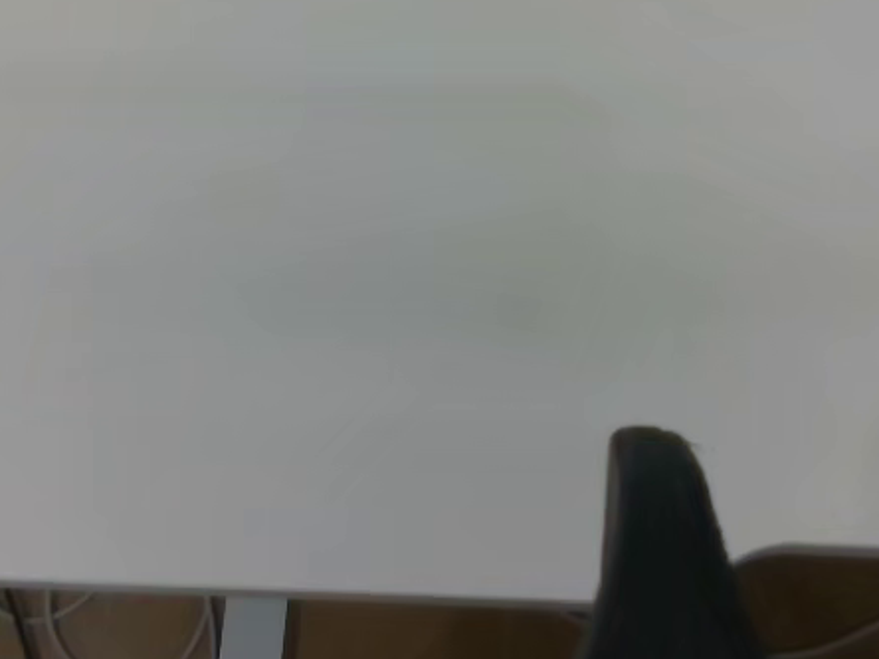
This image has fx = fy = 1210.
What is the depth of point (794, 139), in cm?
52.9
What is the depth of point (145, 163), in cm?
52.8
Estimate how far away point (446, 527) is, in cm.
45.8
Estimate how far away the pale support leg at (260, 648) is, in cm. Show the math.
Real size: about 6.0 cm
Endpoints: (223, 645), (282, 651)
Size in pixels = sqrt((282 - 223)^2 + (651 - 645)^2) = 59 px
Distance = focal length * real size / size in pixels = 1210 * 6.0 / 59 = 123.1 cm
